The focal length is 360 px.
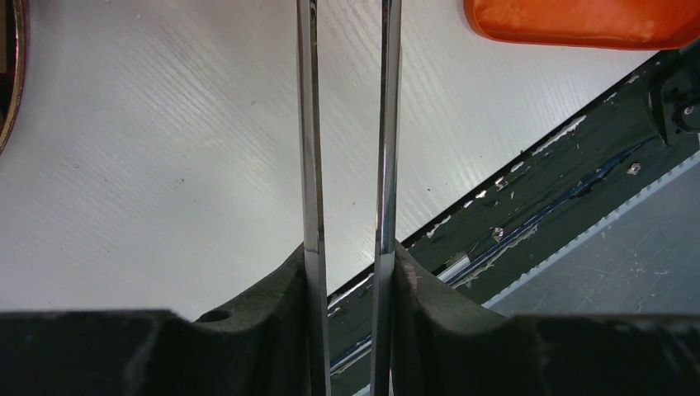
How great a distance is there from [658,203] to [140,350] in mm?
432

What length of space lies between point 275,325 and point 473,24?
0.21 m

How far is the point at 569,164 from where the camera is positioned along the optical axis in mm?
284

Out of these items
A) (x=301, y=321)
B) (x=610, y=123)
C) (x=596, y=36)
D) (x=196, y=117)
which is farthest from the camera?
(x=610, y=123)

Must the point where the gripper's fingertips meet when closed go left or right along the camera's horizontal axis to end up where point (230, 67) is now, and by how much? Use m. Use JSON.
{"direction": "left", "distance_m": 0.065}

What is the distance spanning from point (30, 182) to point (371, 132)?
19.3 cm

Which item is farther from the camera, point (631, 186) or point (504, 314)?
point (504, 314)

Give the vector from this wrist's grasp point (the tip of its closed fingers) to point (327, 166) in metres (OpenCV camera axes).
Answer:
(-0.016, -0.040, 0.083)

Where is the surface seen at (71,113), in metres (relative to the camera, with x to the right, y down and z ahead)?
(-0.146, -0.044, 0.181)

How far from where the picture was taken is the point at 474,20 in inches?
8.00

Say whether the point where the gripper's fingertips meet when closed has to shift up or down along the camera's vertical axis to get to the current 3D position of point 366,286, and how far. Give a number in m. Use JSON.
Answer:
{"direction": "down", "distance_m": 0.053}

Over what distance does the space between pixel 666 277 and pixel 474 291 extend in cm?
25.7

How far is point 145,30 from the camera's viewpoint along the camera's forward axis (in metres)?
0.17

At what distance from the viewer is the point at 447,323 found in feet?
0.20

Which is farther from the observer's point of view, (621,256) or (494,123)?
(621,256)

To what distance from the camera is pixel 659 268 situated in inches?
15.34

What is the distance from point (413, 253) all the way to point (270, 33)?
0.625 ft

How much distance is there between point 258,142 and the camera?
8.39 inches

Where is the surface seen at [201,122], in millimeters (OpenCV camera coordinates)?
(-86, -43, 199)

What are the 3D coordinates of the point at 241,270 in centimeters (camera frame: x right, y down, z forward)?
(-8.2, 5.1, 25.5)

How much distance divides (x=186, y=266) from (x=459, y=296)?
21.1cm

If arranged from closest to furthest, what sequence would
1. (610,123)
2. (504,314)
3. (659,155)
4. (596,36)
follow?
(596,36)
(610,123)
(659,155)
(504,314)

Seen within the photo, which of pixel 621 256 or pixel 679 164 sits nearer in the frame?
pixel 679 164

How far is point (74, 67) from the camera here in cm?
17.2

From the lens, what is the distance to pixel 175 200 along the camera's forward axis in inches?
8.56

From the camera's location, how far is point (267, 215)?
23.9 cm

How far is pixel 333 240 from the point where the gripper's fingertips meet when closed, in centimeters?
11.6
